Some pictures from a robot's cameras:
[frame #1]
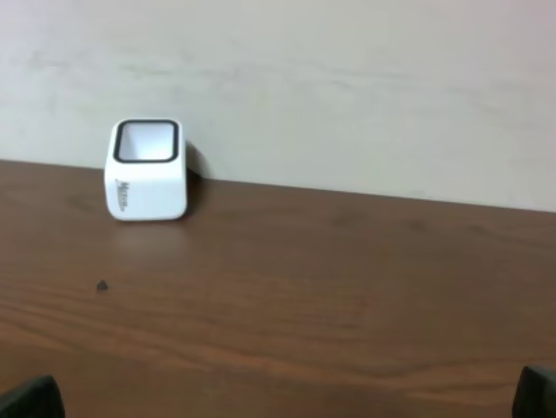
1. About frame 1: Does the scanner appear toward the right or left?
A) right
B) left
B
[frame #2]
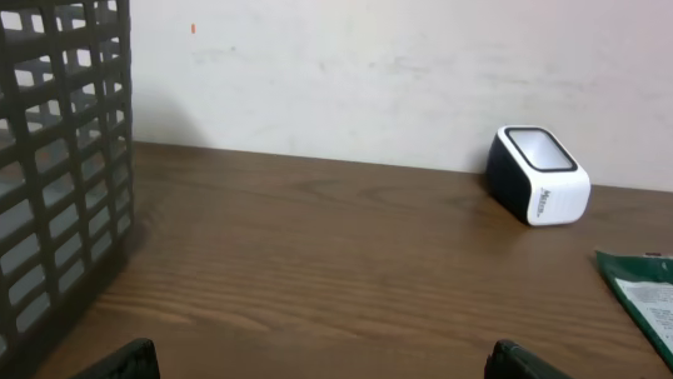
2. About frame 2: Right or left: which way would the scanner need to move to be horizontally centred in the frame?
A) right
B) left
B
